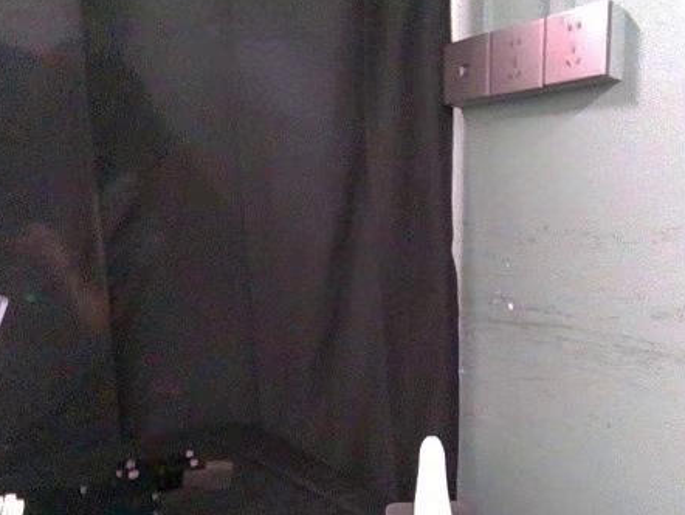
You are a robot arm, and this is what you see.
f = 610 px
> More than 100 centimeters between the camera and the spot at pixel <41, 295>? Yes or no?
no
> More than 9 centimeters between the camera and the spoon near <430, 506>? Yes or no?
yes
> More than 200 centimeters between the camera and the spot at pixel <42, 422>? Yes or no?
no
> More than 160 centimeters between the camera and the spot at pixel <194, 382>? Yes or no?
no
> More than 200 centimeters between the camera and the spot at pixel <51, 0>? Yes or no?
no
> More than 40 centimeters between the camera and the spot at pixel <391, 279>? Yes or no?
yes
